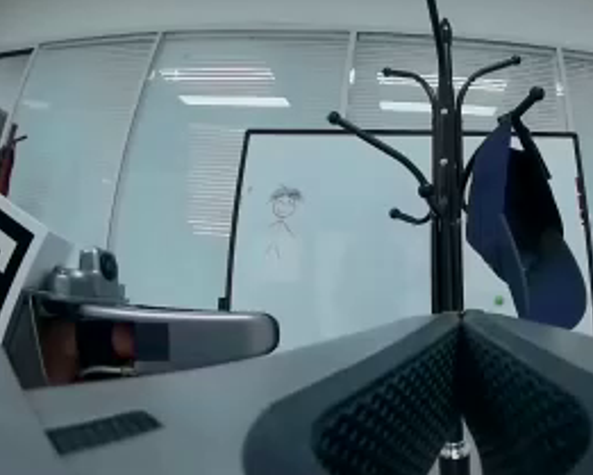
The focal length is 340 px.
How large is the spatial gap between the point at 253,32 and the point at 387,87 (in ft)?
2.607

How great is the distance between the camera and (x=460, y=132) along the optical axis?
505 mm

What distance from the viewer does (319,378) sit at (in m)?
0.082

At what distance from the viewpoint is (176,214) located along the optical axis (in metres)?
1.694

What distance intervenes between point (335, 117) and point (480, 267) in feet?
2.282

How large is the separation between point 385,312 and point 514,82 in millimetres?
1230

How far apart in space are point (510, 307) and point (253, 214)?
0.872 metres

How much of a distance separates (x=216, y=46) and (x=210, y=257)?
1.063 meters

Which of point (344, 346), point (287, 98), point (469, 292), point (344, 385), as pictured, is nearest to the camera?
point (344, 385)

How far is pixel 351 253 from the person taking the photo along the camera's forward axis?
1.101 meters

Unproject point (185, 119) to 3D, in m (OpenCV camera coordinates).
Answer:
(-0.571, -0.543, 1.751)

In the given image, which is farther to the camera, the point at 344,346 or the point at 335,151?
the point at 335,151

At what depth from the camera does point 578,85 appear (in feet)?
3.882

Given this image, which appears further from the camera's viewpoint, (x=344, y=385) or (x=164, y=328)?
(x=164, y=328)

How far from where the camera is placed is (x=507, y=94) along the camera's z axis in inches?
50.92

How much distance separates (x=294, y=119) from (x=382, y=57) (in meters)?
0.519

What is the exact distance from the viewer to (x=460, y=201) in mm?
490

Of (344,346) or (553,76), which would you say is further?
(553,76)

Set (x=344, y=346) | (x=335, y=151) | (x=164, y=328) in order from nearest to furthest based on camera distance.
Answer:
(x=344, y=346) < (x=164, y=328) < (x=335, y=151)

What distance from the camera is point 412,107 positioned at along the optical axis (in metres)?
1.429

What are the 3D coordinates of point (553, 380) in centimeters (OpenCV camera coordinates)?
(5.1, 3.6, 6.1)

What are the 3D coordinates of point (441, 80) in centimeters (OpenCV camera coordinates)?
(23.0, -26.5, 50.9)

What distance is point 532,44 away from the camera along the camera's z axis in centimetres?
124.7
